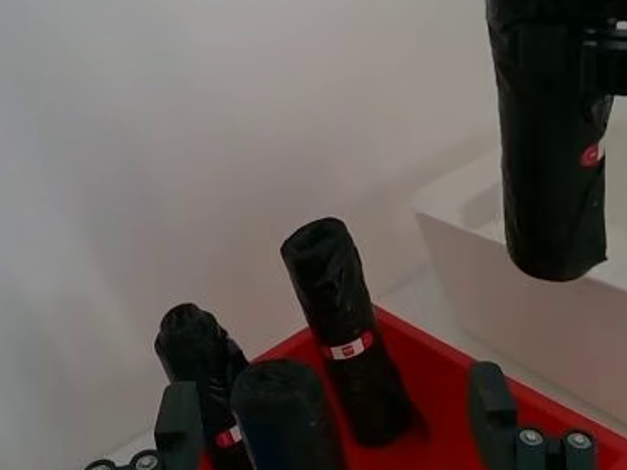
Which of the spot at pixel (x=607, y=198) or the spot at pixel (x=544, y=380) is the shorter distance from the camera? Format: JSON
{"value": "spot at pixel (x=544, y=380)"}
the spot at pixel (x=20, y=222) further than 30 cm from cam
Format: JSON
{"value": true}
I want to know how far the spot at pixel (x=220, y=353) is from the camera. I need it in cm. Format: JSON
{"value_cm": 36.2}
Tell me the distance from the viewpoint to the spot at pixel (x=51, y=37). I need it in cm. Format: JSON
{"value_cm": 44.1}
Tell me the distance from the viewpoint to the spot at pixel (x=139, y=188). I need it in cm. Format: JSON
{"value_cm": 49.5}
